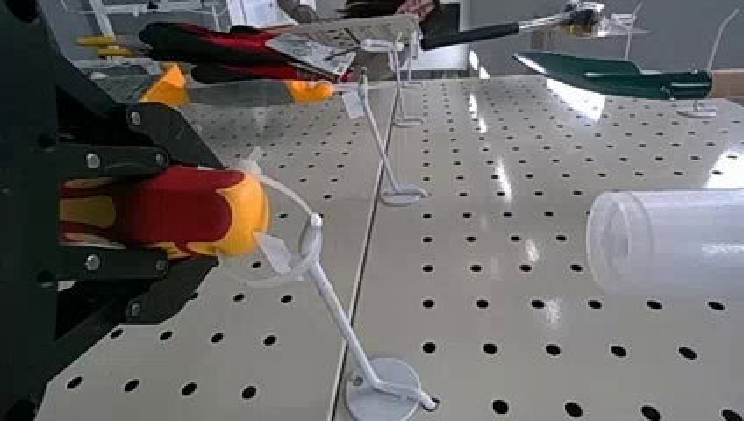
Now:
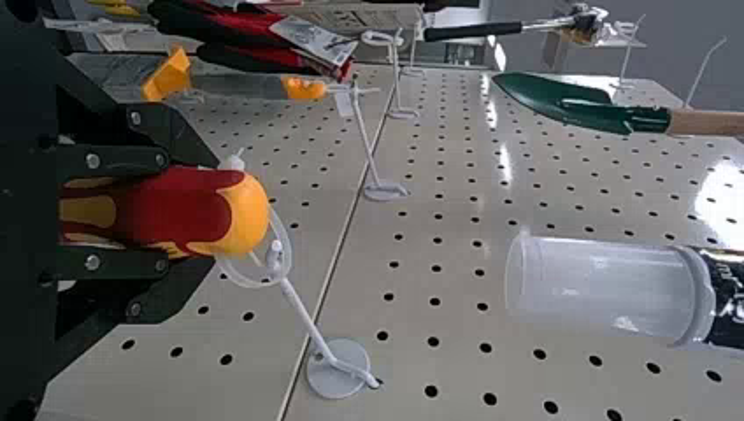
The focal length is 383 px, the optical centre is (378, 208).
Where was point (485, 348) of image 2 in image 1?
[552, 350]
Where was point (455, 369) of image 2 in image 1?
[523, 378]
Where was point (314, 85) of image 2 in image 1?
[321, 85]
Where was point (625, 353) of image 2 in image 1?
[720, 342]
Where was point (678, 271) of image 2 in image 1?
out of view
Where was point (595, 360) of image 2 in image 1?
[687, 352]
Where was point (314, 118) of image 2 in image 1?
[318, 134]
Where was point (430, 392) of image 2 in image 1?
[499, 408]
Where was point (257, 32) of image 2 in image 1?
[253, 48]
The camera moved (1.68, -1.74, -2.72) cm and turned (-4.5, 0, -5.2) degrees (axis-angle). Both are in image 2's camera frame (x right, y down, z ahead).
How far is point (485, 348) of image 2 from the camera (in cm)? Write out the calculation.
In image 1: (552, 350)
Lens distortion: small
Without the rotation = (552, 350) rotated by (4.5, 0, 5.2) degrees = (535, 331)
Disparity in x = 535 - 485 = 50 px
Pixels from centre = 535 - 378 = 157 px
Depth = (focal length × move right - pixels from centre × move ahead) / disparity = (383 × 1.68 - 157 × (-2.72)) / 50 = (643.44 - (-427.04)) / 50 = 1070.48 / 50 = 21.4 cm
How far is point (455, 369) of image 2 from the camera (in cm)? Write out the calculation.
In image 1: (523, 378)
Lens distortion: small
Without the rotation = (523, 378) rotated by (4.5, 0, 5.2) degrees = (504, 355)
Disparity in x = 504 - 455 = 49 px
Pixels from centre = 504 - 378 = 126 px
Depth = (focal length × move right - pixels from centre × move ahead) / disparity = (383 × 1.68 - 126 × (-2.72)) / 49 = (643.44 - (-342.72)) / 49 = 986.16 / 49 = 20.1 cm
